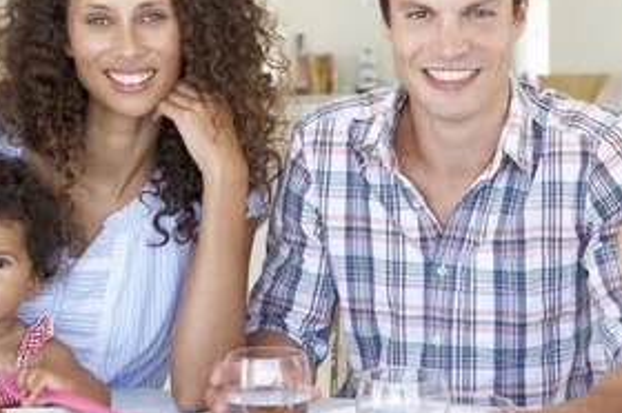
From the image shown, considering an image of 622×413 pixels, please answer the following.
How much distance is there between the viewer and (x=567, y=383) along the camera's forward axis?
90.0 inches

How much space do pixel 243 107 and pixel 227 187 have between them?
0.69 feet

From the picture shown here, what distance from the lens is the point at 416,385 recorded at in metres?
1.45

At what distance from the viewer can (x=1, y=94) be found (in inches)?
93.4

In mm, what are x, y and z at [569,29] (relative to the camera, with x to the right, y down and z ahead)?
(1531, -1044, 8405)

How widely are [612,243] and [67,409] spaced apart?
89 centimetres

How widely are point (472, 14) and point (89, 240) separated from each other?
27.7 inches

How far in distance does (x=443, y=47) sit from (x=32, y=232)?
27.0 inches

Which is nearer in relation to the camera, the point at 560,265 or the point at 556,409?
the point at 556,409

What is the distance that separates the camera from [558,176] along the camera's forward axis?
7.35 feet

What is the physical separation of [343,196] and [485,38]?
13.5 inches

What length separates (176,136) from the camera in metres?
2.35

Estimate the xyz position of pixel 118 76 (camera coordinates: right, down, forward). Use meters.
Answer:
(-0.30, -0.20, 2.23)

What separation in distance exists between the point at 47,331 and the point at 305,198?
0.47 m

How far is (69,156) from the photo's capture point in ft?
7.61

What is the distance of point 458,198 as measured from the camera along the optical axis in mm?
2297

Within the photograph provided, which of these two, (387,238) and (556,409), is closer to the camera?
(556,409)

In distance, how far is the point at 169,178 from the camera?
7.61ft

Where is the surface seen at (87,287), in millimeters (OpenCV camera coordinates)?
(-353, 128, 2248)

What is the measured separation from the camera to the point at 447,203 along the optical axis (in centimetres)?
231
